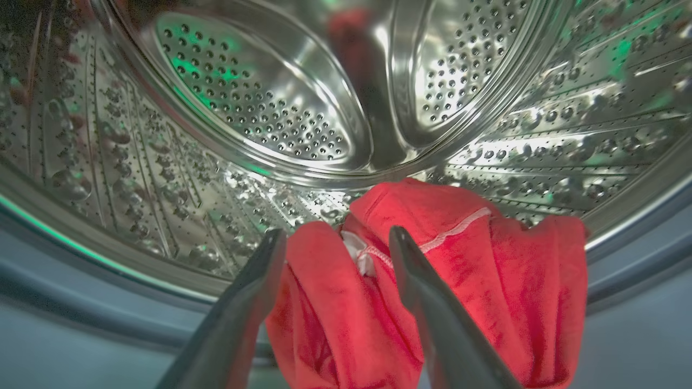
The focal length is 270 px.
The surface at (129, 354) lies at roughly 11.7 cm from the camera.
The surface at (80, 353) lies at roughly 10.3 cm from the camera.
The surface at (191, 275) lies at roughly 16.5 cm from the camera.
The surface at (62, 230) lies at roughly 12.5 cm from the camera.
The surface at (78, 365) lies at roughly 10.1 cm from the camera.
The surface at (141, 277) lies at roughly 14.4 cm from the camera.
